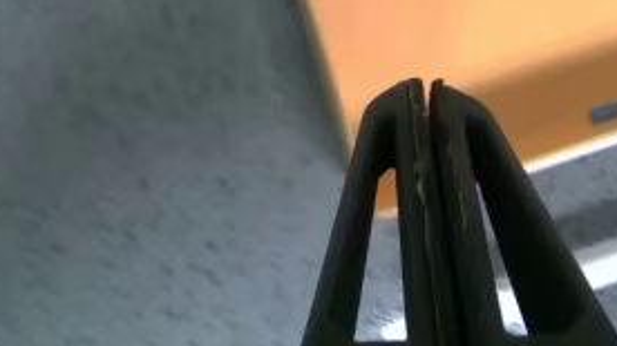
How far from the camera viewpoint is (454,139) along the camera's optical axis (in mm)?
116

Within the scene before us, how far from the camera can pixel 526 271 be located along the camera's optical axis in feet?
0.33

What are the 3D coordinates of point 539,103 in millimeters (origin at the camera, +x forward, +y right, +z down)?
(287, 95, -28)

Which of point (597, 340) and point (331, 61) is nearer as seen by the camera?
point (597, 340)

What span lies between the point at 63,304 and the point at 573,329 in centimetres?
24.3

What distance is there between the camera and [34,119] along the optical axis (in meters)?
0.29

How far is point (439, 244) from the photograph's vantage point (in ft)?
0.34

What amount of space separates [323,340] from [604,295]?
9.24 inches

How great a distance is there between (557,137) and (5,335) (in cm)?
22.5

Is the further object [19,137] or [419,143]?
[19,137]

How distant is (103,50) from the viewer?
288 millimetres

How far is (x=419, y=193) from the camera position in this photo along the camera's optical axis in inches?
4.39

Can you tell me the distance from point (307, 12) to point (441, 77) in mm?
60

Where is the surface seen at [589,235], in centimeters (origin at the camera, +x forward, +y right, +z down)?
(29.4, 11.7, 2.6)

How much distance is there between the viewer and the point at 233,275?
0.959 ft

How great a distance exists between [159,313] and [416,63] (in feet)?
0.47

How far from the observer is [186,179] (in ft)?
0.95

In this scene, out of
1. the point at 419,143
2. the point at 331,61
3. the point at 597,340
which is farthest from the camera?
the point at 331,61

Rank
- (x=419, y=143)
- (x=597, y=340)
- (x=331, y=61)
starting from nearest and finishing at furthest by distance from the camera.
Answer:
(x=597, y=340), (x=419, y=143), (x=331, y=61)

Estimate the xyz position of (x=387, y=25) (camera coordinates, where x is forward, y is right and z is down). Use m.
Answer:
(0.287, 0.032, -0.059)

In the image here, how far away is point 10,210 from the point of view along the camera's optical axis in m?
0.29

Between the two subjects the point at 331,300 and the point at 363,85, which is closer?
the point at 331,300
